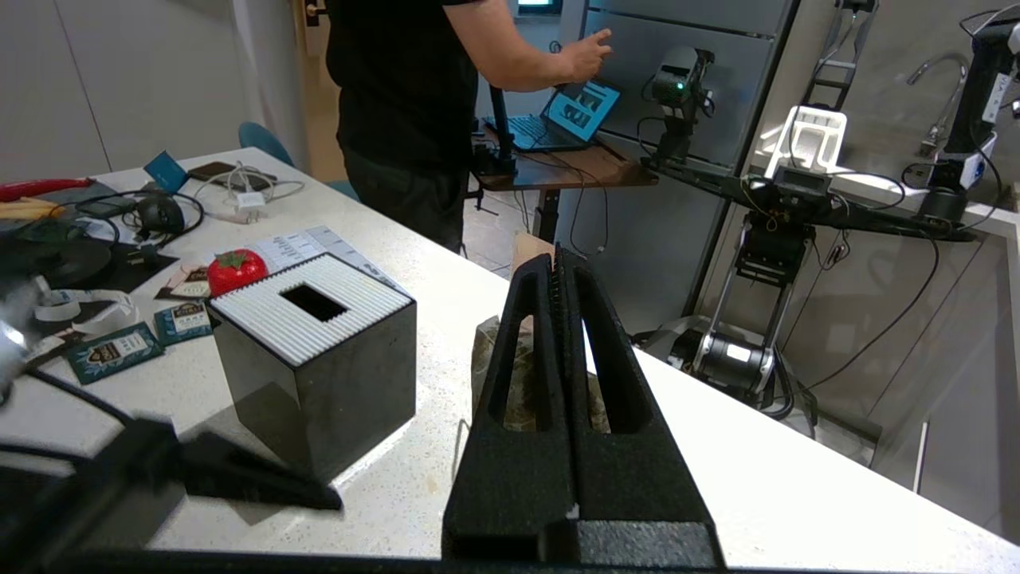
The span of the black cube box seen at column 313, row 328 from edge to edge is 20 centimetres.
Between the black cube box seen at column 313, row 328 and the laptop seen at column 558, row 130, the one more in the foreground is the black cube box.
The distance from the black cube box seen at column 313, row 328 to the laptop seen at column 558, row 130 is 136 centimetres.
